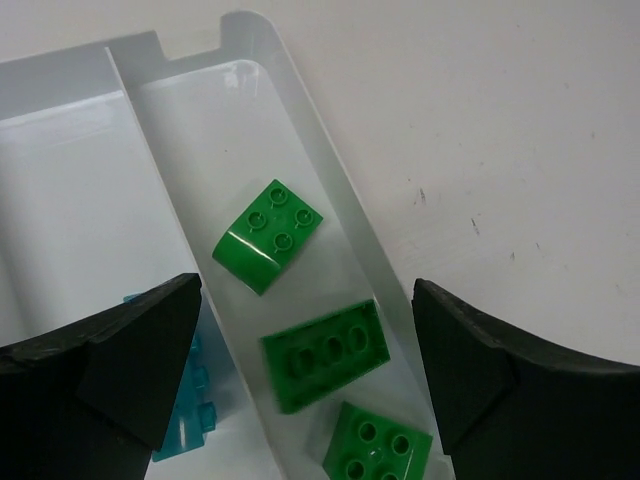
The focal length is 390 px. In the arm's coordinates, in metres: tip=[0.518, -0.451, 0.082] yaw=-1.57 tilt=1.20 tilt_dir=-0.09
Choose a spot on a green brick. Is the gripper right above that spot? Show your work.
Green brick: at (318, 355)
Where the gripper would land: (286, 307)
Gap right in the picture ≈ 0.013 m
Gap up in the picture ≈ -0.023 m
Picture right, in the arm's axes = (cos(yaw), sin(yaw)) = (cos(-1.57), sin(-1.57)) = (0.001, -1.000)
Picture up, in the arm's axes = (-sin(yaw), cos(yaw)) = (1.000, 0.001)
Move = gap right * picture right + gap up * picture up = 0.013 * (0.001, -1.000) + (-0.023) * (1.000, 0.001) = (-0.023, -0.013) m
New position = tip + move = (0.518, -0.451) + (-0.023, -0.013) = (0.495, -0.464) m
Length of the move = sqrt((-0.023)^2 + (-0.013)^2) = 0.026 m
Lined up (within 0.02 m)? 0.026 >= 0.02, so no
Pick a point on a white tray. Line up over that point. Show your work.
White tray: at (98, 117)
Where the gripper would land: (286, 307)
Gap right in the picture ≈ -0.103 m
Gap up in the picture ≈ 0.095 m
Picture right, in the arm's axes = (cos(yaw), sin(yaw)) = (cos(-1.57), sin(-1.57)) = (0.001, -1.000)
Picture up, in the arm's axes = (-sin(yaw), cos(yaw)) = (1.000, 0.001)
Move = gap right * picture right + gap up * picture up = -0.103 * (0.001, -1.000) + 0.095 * (1.000, 0.001) = (0.095, 0.103) m
New position = tip + move = (0.518, -0.451) + (0.095, 0.103) = (0.613, -0.348) m
Length of the move = sqrt(0.095^2 + 0.103^2) = 0.140 m
Lined up before moving (within 0.02 m)? 0.140 >= 0.02, so no
